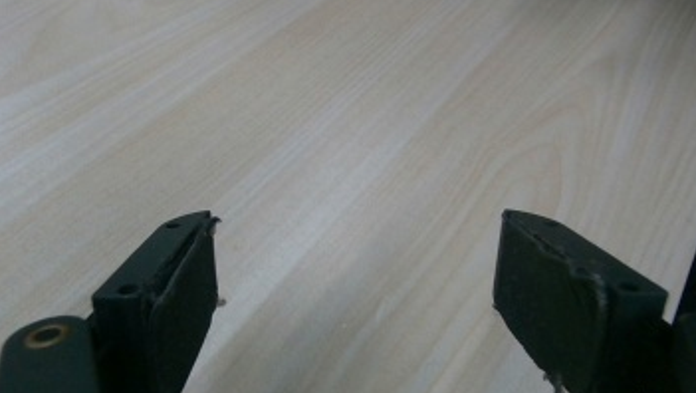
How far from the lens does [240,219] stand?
0.15 meters

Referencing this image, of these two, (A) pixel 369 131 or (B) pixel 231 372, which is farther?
(A) pixel 369 131

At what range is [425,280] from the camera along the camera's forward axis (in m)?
0.14

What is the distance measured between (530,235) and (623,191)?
0.395 ft

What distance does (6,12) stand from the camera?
18.2 centimetres

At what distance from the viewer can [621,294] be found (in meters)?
0.07

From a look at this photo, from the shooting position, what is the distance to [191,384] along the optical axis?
116mm

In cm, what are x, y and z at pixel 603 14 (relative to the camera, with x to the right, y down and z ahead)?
(14.0, -10.0, 24.6)

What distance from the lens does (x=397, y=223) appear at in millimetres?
154

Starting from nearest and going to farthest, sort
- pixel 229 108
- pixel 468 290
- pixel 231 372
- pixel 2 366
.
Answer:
1. pixel 2 366
2. pixel 231 372
3. pixel 468 290
4. pixel 229 108

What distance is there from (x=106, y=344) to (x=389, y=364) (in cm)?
8.6

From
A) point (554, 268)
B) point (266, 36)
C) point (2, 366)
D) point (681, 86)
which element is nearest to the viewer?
point (2, 366)

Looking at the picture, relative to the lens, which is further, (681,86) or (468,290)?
(681,86)

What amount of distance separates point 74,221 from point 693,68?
292 millimetres

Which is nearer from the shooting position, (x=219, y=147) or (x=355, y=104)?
(x=219, y=147)

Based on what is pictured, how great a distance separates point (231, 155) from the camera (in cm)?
15.9

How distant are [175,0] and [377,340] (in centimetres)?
17.9

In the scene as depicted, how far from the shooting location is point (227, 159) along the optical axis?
158 millimetres

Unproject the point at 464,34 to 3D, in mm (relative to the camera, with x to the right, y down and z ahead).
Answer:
(58, -80, 218)

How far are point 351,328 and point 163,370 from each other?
0.240 ft

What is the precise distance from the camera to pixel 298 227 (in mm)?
148

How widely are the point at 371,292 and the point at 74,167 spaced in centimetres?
11.2

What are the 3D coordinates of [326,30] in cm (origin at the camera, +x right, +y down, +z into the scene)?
(-1.1, -7.8, 20.5)
